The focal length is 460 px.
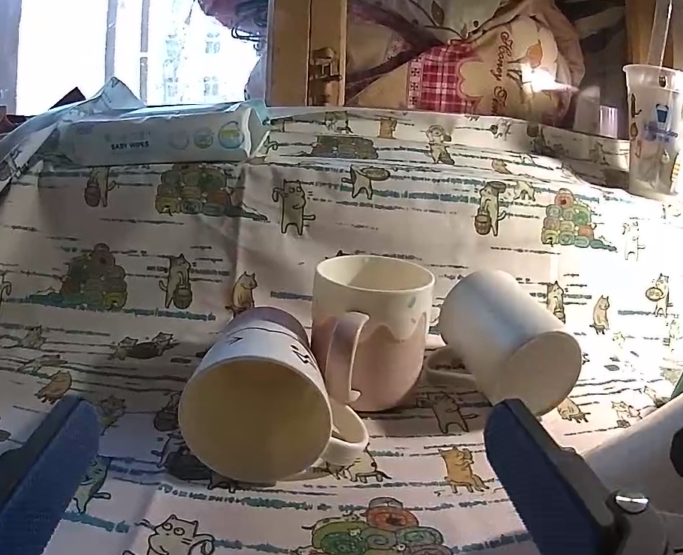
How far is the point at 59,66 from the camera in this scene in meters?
1.453

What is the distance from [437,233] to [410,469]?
251mm

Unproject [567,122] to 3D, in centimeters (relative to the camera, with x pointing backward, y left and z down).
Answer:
(-63.3, -36.0, -23.7)

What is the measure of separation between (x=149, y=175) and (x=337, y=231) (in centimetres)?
19.1

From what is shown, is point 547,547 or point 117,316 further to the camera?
point 117,316

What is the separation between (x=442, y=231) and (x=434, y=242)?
0.042 feet

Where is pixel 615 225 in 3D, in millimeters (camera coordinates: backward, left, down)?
(-458, -315, -57)

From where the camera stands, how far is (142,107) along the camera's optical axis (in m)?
0.480

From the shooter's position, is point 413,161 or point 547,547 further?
point 413,161

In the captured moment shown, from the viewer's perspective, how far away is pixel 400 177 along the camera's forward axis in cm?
43.3

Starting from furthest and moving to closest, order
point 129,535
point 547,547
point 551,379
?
point 551,379, point 129,535, point 547,547

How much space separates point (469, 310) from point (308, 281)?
0.160 meters

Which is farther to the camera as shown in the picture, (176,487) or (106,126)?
(106,126)

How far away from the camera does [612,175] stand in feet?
1.788

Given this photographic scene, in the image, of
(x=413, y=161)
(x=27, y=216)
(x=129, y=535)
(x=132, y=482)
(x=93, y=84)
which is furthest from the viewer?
(x=93, y=84)

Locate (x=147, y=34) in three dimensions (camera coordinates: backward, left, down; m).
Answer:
(-1.501, 0.736, -0.953)

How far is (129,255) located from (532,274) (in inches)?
16.16

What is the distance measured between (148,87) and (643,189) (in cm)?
169.2

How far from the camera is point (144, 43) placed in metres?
1.512

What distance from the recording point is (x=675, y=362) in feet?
1.350

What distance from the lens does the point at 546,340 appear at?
282 mm

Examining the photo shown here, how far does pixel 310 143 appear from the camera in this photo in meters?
0.515

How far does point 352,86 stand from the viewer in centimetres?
59.1
